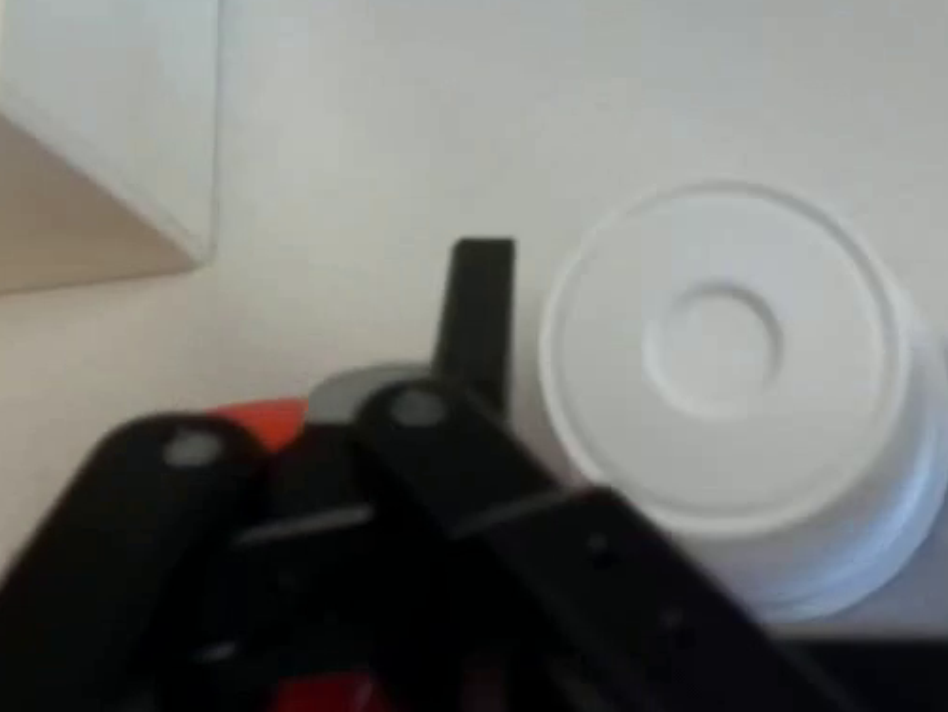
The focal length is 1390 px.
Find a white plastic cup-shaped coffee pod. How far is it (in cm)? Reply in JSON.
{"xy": [742, 368], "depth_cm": 15.0}
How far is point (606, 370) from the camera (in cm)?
15.2
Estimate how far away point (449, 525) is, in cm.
10.0
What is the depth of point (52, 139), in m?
0.163
